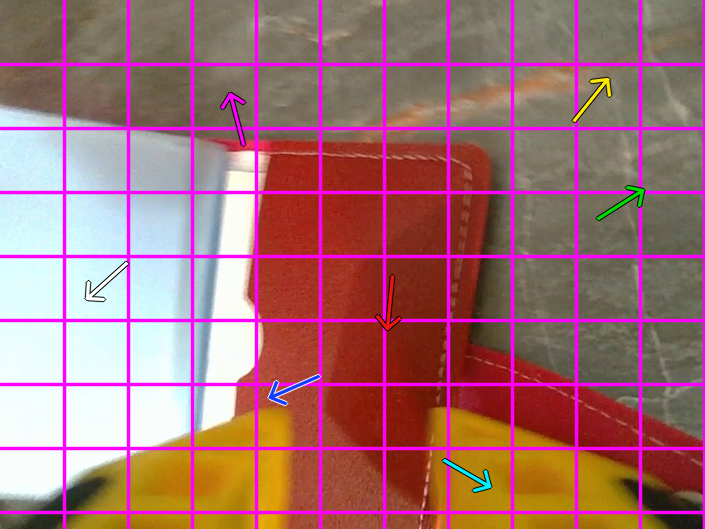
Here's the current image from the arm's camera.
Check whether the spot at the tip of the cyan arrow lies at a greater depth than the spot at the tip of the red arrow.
No
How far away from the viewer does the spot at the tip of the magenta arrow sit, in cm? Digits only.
13.4
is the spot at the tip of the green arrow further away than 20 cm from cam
No
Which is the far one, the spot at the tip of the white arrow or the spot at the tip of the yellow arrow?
spot at the tip of the white arrow
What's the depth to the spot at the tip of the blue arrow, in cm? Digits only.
11.7
